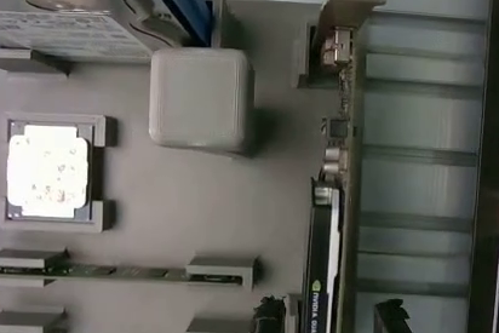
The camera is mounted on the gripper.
Tell me if the square metal-framed processor socket at pixel (55,149) would slide into a 6 centimetres opening without touching the sides.
Answer: yes
What depth would a depth sensor at the camera report for the square metal-framed processor socket at pixel (55,149)? A rough figure will do. Don't use digits.
Answer: twenty-six centimetres
